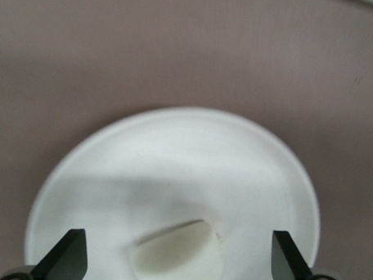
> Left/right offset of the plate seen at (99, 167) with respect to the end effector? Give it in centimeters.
My estimate is 5.2 centimeters left.
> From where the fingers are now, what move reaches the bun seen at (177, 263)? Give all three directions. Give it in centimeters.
0.4 centimeters left, 3.1 centimeters down and 4.3 centimeters forward to get there.
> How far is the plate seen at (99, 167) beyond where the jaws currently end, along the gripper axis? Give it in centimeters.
Approx. 3.8 centimeters.
